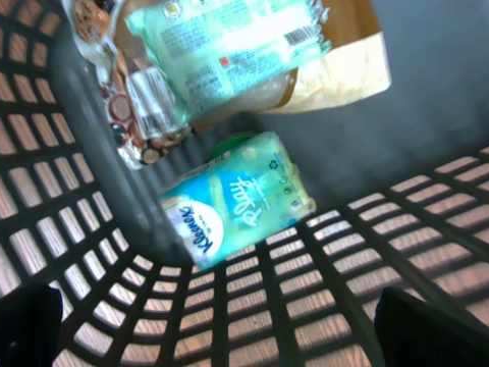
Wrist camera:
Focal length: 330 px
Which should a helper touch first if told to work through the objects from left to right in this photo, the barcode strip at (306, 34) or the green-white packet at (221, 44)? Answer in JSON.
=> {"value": "the green-white packet"}
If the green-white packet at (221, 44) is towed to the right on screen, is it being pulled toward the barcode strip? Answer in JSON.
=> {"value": "yes"}
